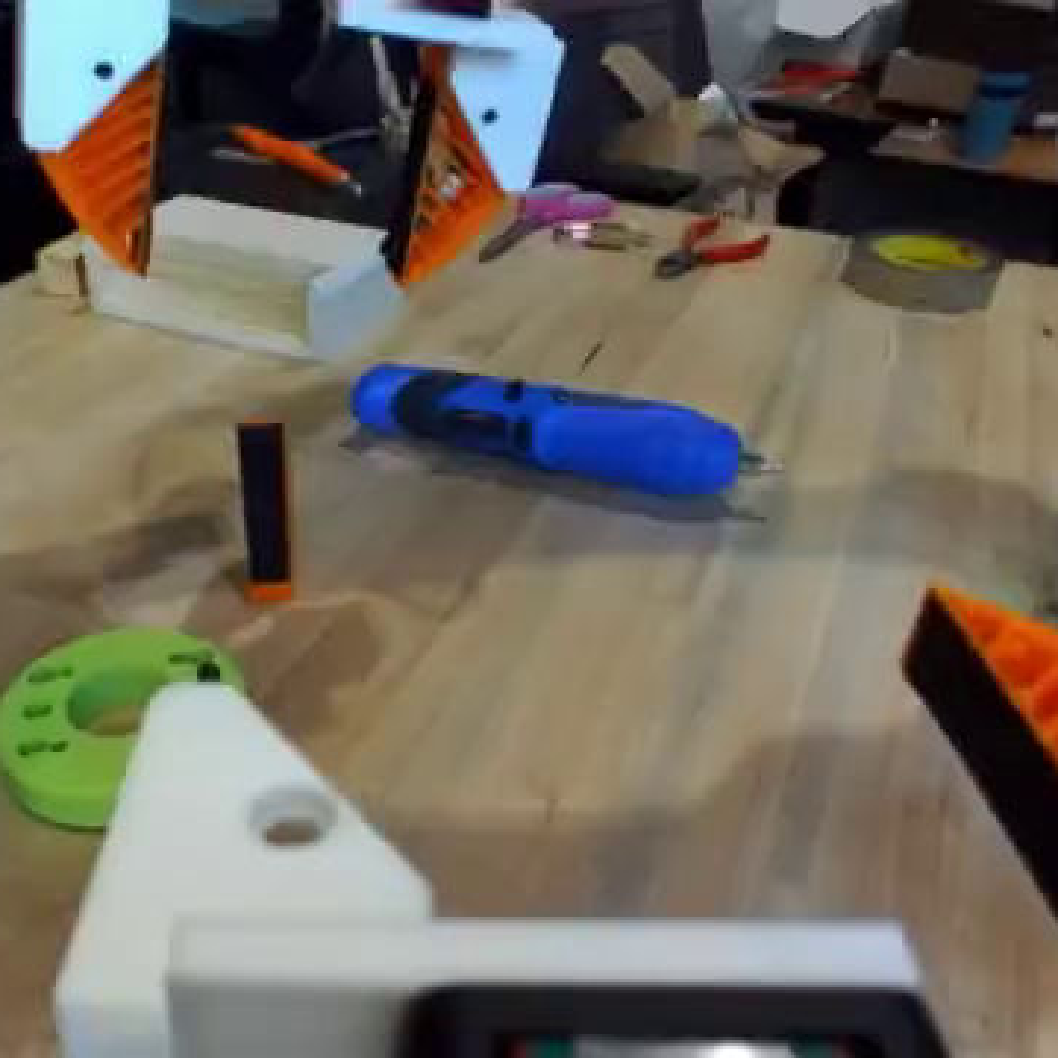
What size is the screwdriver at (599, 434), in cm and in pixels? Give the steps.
Actual size ≈ 22.6 cm
Opposite edges: (357, 384), (768, 470)
Size in the image = √((768 - 357)² + (470 - 384)²) = 420 px
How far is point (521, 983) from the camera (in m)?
0.11
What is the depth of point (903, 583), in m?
0.49
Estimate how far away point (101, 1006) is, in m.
0.11
